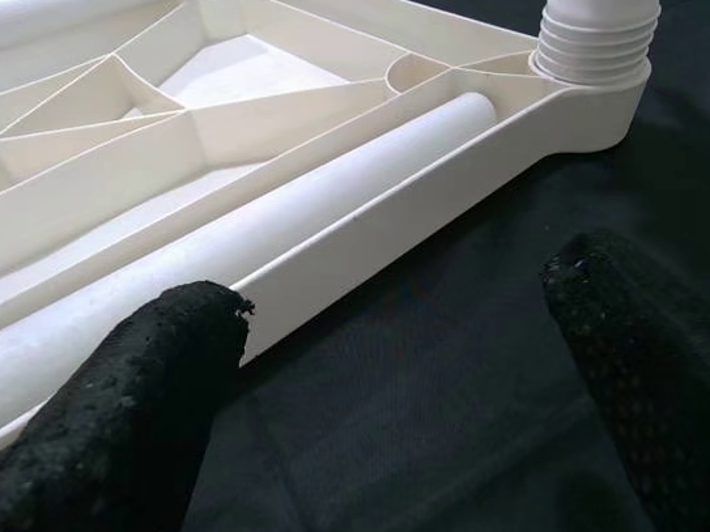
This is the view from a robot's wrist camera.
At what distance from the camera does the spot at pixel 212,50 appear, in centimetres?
37.5 centimetres
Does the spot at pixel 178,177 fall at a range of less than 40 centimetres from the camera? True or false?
true
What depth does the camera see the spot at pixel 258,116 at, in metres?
0.254 metres
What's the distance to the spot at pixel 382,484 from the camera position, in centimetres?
14.6 centimetres
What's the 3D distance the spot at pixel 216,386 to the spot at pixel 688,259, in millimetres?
172 millimetres
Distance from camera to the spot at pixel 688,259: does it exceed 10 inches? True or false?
false
